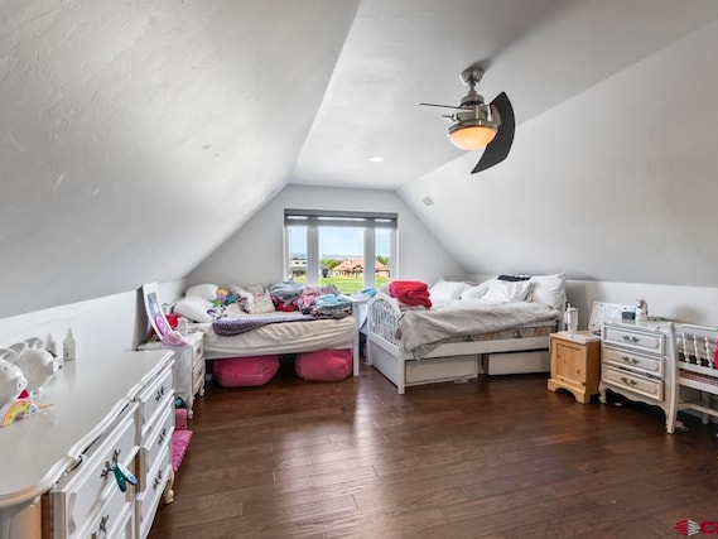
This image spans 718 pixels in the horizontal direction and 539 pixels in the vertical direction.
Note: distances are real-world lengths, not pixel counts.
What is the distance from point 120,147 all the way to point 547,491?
239 centimetres

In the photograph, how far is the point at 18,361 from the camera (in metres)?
1.23

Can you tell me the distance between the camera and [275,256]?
487 centimetres

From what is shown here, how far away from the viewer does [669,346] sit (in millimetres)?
2498

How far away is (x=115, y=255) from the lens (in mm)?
1796

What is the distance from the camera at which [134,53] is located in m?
0.79

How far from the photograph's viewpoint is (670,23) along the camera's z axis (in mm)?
1540

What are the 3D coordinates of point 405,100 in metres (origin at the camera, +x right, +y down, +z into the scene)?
(0.31, -1.13, 2.38)

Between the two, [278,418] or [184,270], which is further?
[184,270]

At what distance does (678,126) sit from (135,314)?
369 centimetres

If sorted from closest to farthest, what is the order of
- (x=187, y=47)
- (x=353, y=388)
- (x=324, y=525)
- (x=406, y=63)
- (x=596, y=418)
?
(x=187, y=47) → (x=324, y=525) → (x=406, y=63) → (x=596, y=418) → (x=353, y=388)

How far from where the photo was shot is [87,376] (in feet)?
4.70

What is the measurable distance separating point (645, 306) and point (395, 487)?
2.62 m

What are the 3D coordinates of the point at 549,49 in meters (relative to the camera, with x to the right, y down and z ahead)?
(0.96, -1.10, 1.79)

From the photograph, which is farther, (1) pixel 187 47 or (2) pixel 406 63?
(2) pixel 406 63

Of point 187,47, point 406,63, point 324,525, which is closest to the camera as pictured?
point 187,47

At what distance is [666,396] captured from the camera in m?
2.53

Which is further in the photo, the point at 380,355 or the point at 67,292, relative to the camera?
the point at 380,355

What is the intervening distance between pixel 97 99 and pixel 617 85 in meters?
2.48

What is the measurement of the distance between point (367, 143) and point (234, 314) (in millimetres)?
2238

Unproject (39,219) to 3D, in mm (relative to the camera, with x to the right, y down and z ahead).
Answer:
(-910, -144, 1037)

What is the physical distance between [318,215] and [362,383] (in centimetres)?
249

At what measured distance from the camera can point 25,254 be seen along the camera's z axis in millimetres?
1137
